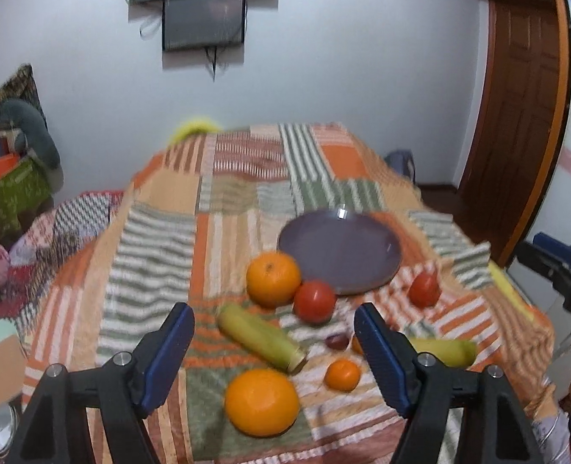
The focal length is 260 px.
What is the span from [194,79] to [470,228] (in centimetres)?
212.0

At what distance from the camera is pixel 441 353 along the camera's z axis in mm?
218

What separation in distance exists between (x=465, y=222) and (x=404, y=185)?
1567 millimetres

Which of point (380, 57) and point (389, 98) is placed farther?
point (389, 98)

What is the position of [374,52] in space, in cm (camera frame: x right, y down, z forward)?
(53.7, -106.5, 121.7)

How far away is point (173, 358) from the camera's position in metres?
0.08

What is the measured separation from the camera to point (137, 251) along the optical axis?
340mm

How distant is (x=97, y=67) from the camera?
86.0 cm

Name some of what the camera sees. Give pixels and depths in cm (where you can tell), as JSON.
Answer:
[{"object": "blanket", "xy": [156, 236], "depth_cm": 38.0}, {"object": "small orange fruit", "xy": [357, 345]}]

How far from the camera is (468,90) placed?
149.8 centimetres

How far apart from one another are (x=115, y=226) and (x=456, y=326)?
0.51 m

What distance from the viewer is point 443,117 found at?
1.60 metres

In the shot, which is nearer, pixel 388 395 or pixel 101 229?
pixel 388 395

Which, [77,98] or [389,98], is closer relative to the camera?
[77,98]

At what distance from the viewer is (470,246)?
453 millimetres

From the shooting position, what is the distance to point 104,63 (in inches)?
33.97

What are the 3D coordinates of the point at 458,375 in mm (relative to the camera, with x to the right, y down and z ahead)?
(57, 46, 61)

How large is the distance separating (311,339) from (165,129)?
1.31 metres
